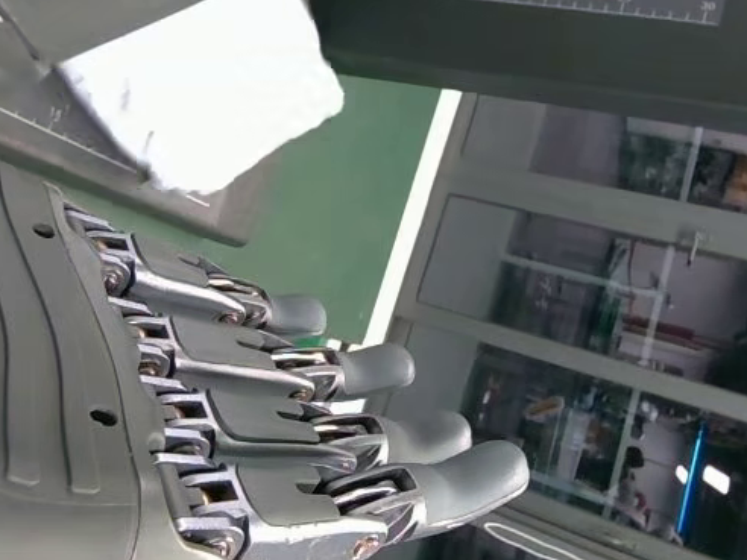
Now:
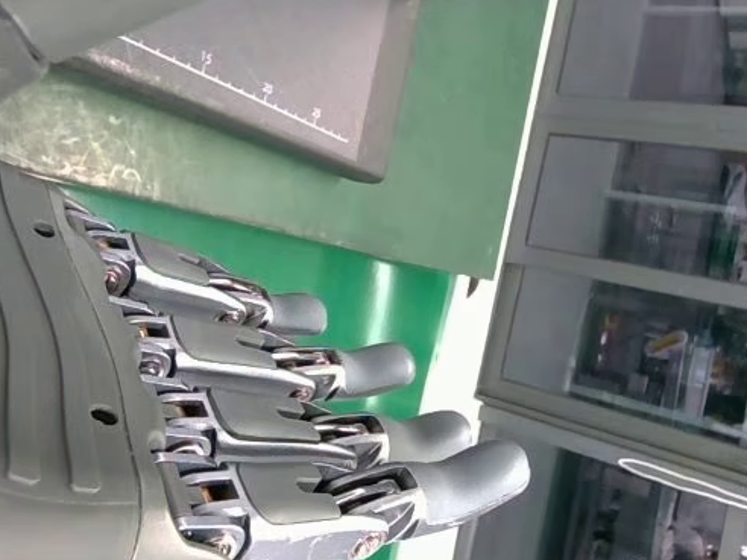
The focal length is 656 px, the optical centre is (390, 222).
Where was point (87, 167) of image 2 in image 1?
out of view
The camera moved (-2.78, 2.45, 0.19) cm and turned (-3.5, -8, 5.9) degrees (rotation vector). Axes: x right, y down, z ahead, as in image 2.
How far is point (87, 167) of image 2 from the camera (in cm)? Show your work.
Match in image 1: out of view, so can't triangulate
Depth: about 29.8 cm
